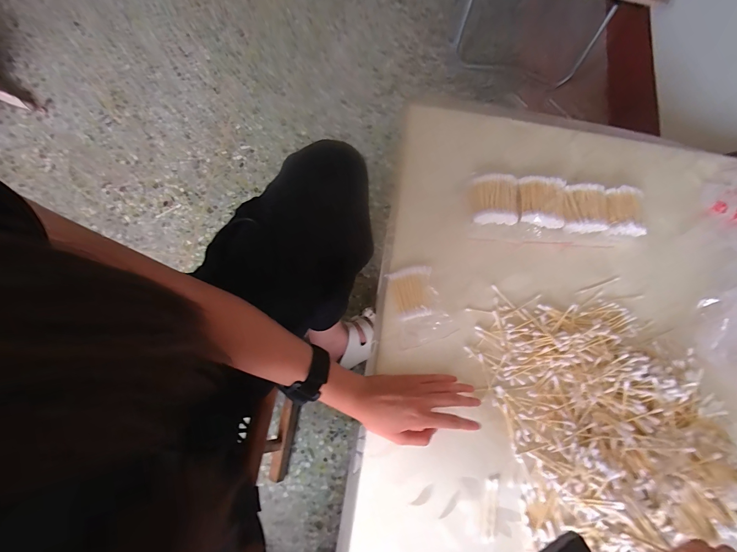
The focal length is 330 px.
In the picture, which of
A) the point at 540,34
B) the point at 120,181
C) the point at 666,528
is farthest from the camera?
the point at 540,34

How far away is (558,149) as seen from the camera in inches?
20.46

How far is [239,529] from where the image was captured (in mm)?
450

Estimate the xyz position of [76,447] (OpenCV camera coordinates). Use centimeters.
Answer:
(-36.4, 21.4, 40.7)

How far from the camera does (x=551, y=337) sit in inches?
17.02

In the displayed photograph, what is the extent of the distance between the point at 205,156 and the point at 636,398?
110.1cm

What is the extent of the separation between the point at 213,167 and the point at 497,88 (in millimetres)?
933

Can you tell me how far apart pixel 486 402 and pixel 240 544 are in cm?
38.5

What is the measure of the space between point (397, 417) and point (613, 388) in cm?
27.3

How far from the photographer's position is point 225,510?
45.5cm

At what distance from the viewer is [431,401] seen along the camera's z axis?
39.6cm

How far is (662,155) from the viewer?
1.732 ft

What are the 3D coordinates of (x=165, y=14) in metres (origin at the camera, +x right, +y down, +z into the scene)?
(-0.677, -0.878, 1.091)

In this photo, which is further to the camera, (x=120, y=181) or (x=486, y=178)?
(x=120, y=181)

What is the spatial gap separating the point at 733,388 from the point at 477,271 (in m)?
0.378

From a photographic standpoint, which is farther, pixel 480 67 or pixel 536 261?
pixel 480 67

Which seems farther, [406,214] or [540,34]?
[540,34]

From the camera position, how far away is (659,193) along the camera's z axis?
0.510 m

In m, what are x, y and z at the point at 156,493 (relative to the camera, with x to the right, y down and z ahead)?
(-0.284, 0.292, 0.436)

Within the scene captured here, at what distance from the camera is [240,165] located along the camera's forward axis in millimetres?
957

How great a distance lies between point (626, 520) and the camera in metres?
0.360

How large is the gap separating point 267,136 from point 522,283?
872mm

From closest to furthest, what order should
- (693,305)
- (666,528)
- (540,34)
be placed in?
(666,528), (693,305), (540,34)
